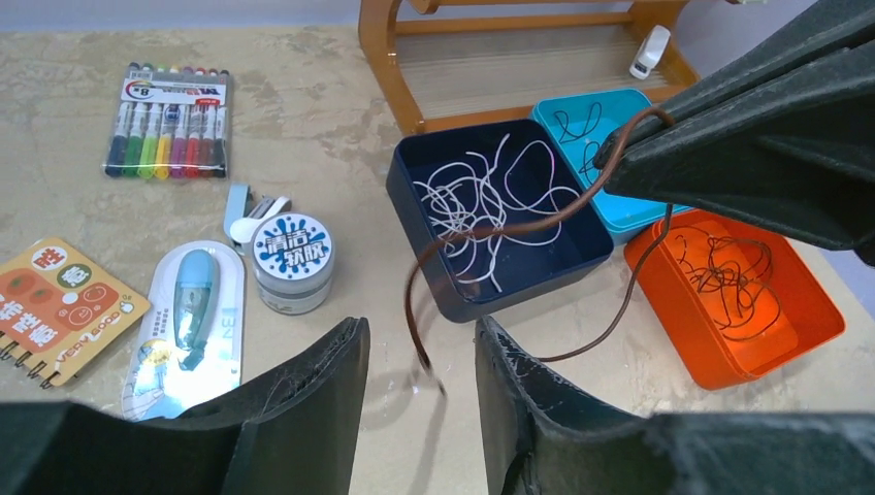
To centre the wooden rack at (618, 30) in view, should the wrist camera pan left or right? Return JSON.
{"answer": "right"}
If the orange notebook were shoved to the left across the picture, would it head toward the edge or the middle? Return JSON.
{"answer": "the edge"}
To tow the orange notebook closer to the centre of the photo, which side of it should the rope be tied to, right or left? Return JSON.
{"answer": "right"}
